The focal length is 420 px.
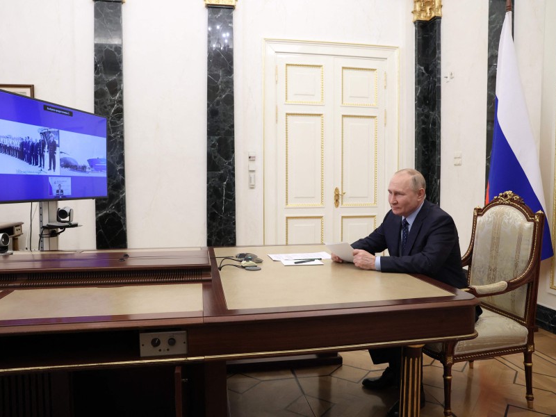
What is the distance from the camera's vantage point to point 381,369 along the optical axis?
268cm

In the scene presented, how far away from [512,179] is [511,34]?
124cm

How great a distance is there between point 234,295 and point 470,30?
4.16 meters

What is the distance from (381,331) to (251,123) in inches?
148

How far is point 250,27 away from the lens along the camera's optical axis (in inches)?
186

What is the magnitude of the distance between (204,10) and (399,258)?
3.84 m

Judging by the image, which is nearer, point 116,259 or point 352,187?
point 116,259

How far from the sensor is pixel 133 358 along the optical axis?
1194 mm

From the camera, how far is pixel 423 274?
1940 mm

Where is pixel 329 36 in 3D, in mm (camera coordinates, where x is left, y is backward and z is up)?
(-594, -4884, 2001)

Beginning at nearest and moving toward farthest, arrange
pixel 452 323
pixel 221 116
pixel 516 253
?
1. pixel 452 323
2. pixel 516 253
3. pixel 221 116

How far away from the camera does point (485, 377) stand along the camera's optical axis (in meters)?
2.58

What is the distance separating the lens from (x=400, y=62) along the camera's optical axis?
5026mm

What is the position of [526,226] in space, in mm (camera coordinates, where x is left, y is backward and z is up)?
(-1369, -2315, -102)

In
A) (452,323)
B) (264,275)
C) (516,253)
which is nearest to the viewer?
(452,323)

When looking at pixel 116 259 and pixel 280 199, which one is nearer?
pixel 116 259

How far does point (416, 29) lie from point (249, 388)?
4.44m

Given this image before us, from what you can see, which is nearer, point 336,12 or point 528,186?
point 528,186

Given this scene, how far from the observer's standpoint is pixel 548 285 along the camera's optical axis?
10.9ft

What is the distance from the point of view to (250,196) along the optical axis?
190 inches

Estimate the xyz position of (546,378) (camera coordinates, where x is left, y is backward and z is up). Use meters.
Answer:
(-1.63, -2.55, -1.03)

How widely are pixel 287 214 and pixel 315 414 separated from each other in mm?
2930

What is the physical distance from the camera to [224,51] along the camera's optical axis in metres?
4.59
